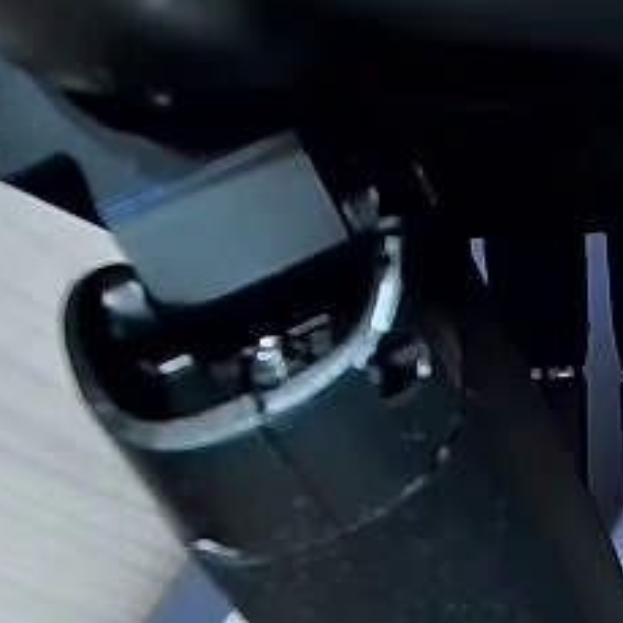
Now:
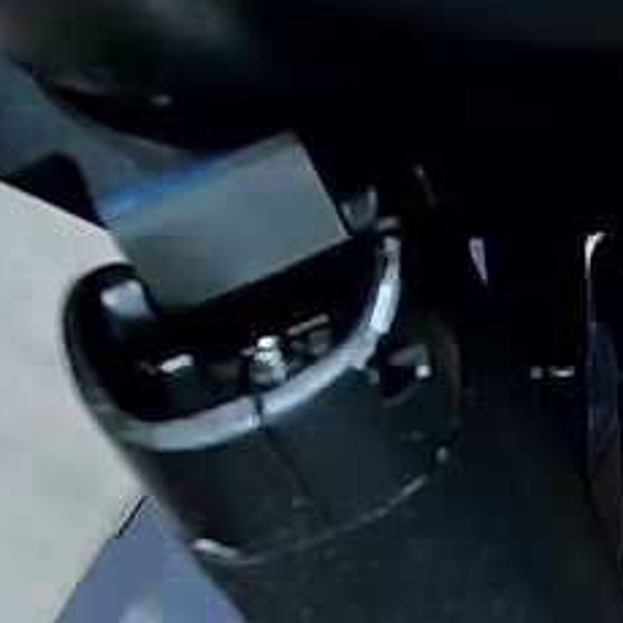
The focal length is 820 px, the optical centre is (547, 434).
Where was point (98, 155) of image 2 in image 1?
on the gripper
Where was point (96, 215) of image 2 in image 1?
on the gripper
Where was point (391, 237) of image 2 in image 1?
on the gripper
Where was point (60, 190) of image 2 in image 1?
on the gripper
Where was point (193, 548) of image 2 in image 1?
on the gripper
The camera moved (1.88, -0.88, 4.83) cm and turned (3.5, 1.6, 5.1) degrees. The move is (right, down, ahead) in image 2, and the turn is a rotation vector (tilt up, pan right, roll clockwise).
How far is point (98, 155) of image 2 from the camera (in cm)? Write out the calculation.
Same point in image 1: it moves with the camera, so can't triangulate
Estimated depth ≈ 5.2 cm
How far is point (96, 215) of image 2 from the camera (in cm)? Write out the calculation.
Same point in image 1: it moves with the camera, so can't triangulate
Estimated depth ≈ 5.7 cm
